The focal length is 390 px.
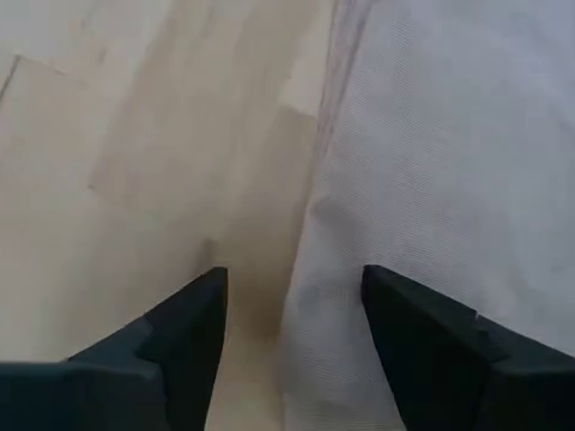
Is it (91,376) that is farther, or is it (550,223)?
(550,223)

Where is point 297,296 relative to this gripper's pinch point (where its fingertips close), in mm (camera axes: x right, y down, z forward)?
(0, 3, 3)

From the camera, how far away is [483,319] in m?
0.076

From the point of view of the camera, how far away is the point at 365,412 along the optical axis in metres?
0.112

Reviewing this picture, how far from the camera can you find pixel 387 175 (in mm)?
119

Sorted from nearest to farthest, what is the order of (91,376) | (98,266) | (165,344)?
(91,376)
(165,344)
(98,266)

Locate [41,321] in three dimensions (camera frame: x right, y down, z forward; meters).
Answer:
(-0.069, 0.030, 0.104)

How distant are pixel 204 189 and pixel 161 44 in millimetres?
46

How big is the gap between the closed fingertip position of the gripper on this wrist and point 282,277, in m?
0.006

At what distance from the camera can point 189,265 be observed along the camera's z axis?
110 millimetres

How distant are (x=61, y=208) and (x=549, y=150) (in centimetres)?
14.9

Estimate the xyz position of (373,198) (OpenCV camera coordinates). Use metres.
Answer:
(0.025, -0.005, 0.118)

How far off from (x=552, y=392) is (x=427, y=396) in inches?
1.24

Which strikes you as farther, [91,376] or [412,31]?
[412,31]

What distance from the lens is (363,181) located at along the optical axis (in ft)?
0.387

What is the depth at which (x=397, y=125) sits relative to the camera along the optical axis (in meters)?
0.121

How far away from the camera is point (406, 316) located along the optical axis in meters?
0.084

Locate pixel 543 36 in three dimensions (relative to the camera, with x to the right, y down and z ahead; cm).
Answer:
(8.2, -5.8, 12.9)

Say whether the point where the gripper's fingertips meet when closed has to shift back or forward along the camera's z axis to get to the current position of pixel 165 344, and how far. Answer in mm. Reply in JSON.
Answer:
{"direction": "back", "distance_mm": 48}

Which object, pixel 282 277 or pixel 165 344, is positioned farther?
pixel 282 277

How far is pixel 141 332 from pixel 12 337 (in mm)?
66

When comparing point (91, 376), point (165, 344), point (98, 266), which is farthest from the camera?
point (98, 266)

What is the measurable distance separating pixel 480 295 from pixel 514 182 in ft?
0.120

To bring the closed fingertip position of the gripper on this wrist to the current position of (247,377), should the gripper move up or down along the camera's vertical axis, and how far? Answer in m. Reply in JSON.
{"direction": "down", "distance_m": 0.026}

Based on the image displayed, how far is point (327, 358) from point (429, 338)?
0.145 feet

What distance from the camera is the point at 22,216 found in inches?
4.16

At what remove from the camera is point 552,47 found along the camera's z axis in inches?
5.10
